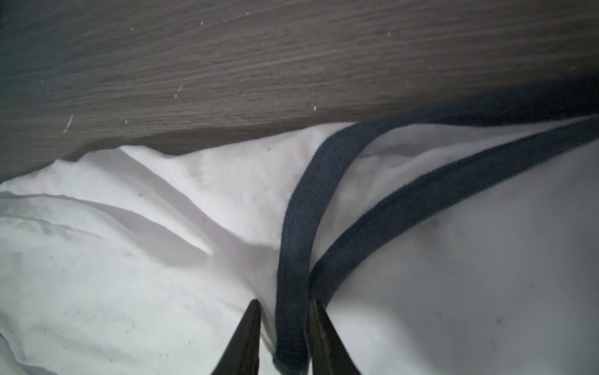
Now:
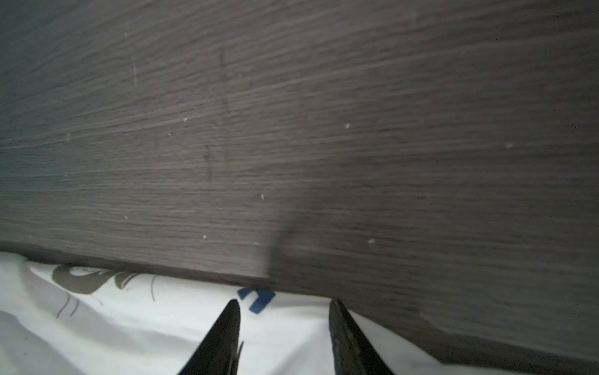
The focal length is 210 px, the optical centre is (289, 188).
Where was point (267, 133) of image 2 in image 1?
out of view
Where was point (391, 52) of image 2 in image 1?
out of view
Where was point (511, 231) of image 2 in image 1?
out of view
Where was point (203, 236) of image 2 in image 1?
[201, 21]
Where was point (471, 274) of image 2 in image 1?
out of view
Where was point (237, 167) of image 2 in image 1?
out of view
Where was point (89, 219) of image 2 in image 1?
[97, 40]
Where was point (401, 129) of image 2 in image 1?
out of view
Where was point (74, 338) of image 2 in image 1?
[74, 163]
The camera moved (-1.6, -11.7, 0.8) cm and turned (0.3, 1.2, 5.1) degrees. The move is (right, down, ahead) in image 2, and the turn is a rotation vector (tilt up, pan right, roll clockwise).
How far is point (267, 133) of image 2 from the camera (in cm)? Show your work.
In image 1: out of view, so can't triangulate
Estimated depth ≈ 10.0 cm
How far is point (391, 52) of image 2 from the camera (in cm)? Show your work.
In image 1: out of view, so can't triangulate
Estimated depth ≈ 8.0 cm
